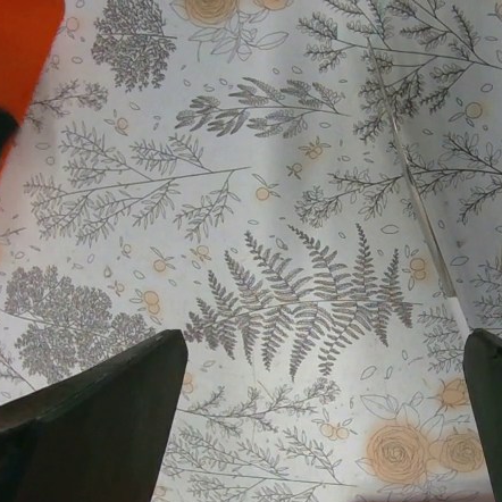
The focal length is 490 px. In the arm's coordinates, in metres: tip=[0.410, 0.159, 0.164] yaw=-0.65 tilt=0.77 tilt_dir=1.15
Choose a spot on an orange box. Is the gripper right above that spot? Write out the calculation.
Orange box: at (7, 31)
Going straight down, the gripper lands at: (379, 274)
Error right in the image ≈ -0.216 m
Error up in the image ≈ 0.146 m
Image right, in the arm's axes = (cos(yaw), sin(yaw)) = (cos(-0.65), sin(-0.65)) = (0.796, -0.605)
Image up, in the arm's axes = (-sin(yaw), cos(yaw)) = (0.605, 0.796)
Move = error right * image right + error up * image up = -0.216 * (0.796, -0.605) + 0.146 * (0.605, 0.796) = (-0.084, 0.247) m
Target = tip + move = (0.410, 0.159) + (-0.084, 0.247) = (0.326, 0.406) m
Distance to move = sqrt((-0.084)^2 + 0.247^2) = 0.261 m
Lined up (within 0.02 m)? 0.261 >= 0.02, so no
